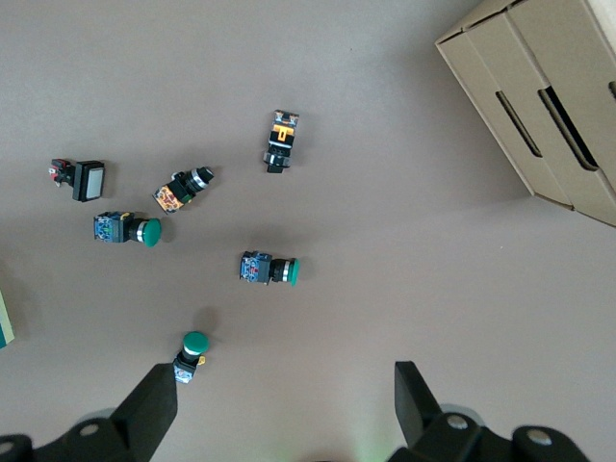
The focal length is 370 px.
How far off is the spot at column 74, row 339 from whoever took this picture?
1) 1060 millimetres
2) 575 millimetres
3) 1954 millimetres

2

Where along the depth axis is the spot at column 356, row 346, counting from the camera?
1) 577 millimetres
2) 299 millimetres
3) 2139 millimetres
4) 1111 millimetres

1

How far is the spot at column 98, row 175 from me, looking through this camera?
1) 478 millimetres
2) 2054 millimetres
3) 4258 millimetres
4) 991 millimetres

1

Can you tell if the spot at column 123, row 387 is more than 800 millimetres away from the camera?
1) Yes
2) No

2

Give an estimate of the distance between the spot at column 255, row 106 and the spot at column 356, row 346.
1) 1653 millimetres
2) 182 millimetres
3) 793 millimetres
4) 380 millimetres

4

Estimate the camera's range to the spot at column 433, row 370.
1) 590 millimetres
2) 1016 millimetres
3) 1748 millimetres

1

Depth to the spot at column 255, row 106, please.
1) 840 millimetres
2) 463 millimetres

2

